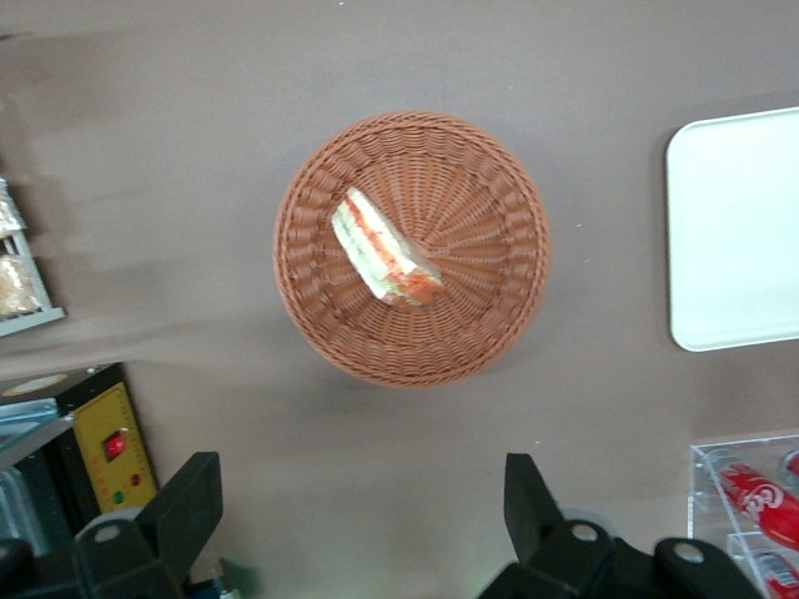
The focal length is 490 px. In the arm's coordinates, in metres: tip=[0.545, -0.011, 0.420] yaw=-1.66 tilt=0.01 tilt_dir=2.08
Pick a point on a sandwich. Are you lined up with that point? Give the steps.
Sandwich: at (386, 247)
Where the gripper would land: (391, 306)
Error right in the image ≈ -0.005 m
Error up in the image ≈ 0.055 m
Image right, in the arm's axes = (cos(yaw), sin(yaw)) = (cos(-1.66), sin(-1.66)) = (-0.089, -0.996)
Image up, in the arm's axes = (-sin(yaw), cos(yaw)) = (0.996, -0.089)
Move = error right · image right + error up · image up = -0.005 · (-0.089, -0.996) + 0.055 · (0.996, -0.089) = (0.055, 0.000) m
Goal = tip + move = (0.545, -0.011) + (0.055, 0.000) = (0.600, -0.011) m
Distance to move = √(0.055² + 0.000²) = 0.055 m
Lined up (within 0.02 m)? 0.055 ≥ 0.02, so no
